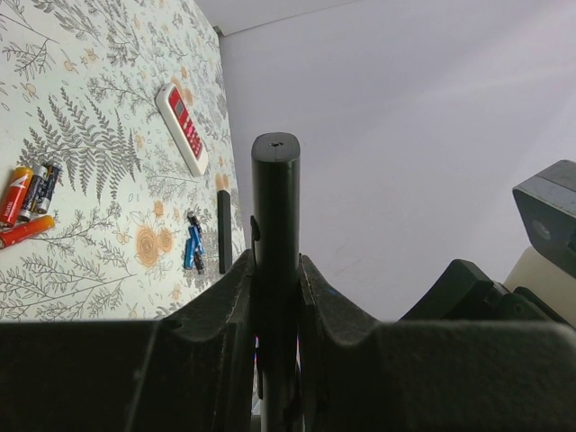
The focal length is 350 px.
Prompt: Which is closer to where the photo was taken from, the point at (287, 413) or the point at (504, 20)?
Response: the point at (287, 413)

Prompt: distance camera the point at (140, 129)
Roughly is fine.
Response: 41 cm

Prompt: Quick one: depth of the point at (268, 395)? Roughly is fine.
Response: 12 cm

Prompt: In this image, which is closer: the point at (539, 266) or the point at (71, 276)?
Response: the point at (539, 266)

